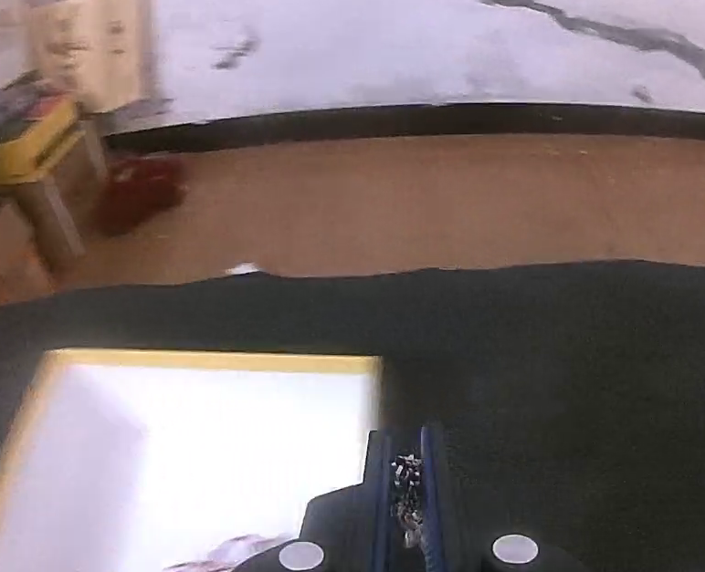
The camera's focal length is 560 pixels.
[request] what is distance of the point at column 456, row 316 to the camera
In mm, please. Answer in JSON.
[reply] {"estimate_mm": 516}
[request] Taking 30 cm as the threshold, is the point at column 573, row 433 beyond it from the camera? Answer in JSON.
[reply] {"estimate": true}
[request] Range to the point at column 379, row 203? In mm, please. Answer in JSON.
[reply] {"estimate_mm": 1426}
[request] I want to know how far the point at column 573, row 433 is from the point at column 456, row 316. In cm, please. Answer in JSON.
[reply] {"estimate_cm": 15.9}
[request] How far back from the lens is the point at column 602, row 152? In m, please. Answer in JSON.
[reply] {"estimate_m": 1.548}
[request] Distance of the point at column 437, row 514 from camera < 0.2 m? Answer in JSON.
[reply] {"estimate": true}
